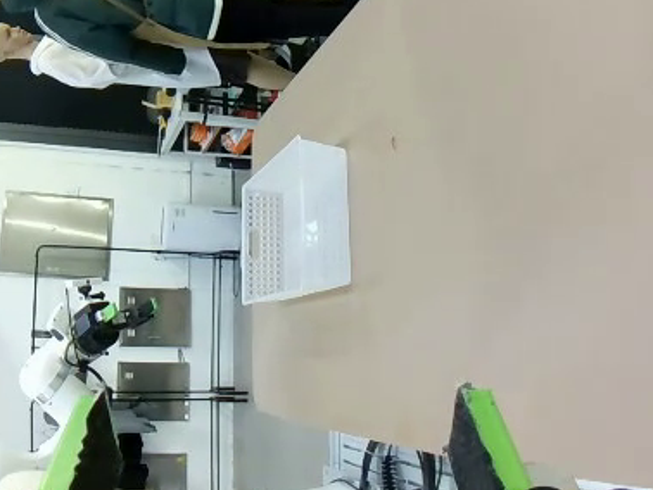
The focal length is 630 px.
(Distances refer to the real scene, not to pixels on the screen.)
spatial distance the spot at pixel <113, 389> to the spot at pixel <391, 349> = 3.57 metres
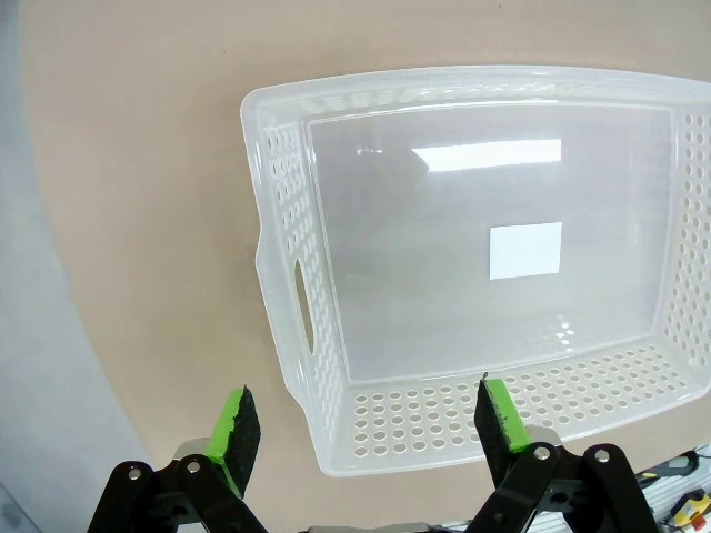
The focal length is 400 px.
spatial distance the spot at pixel <332, 143> to the spot at pixel <10, 325> = 0.70 metres
